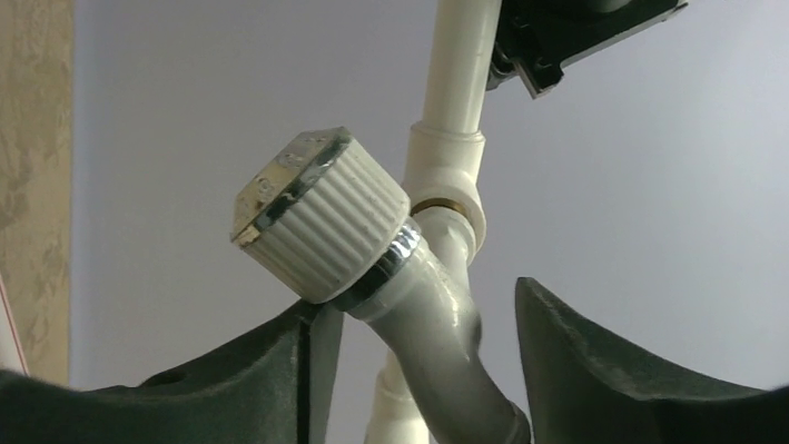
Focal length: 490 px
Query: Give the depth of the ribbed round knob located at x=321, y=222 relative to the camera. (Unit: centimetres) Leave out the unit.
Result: 10.5
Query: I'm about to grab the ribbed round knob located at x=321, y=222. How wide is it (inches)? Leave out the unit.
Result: 1.4
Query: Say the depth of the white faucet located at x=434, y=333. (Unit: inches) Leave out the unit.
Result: 4.6
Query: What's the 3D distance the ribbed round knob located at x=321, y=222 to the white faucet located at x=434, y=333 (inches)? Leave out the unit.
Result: 1.5
